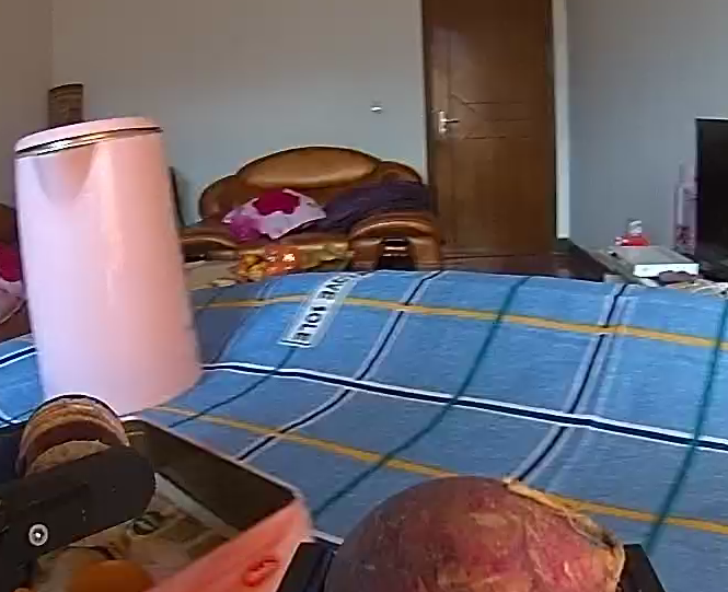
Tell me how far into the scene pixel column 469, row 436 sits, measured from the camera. about 15.3in
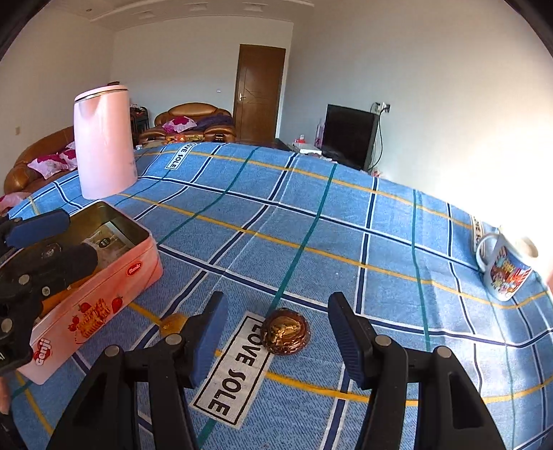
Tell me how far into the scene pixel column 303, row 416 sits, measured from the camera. about 4.1in
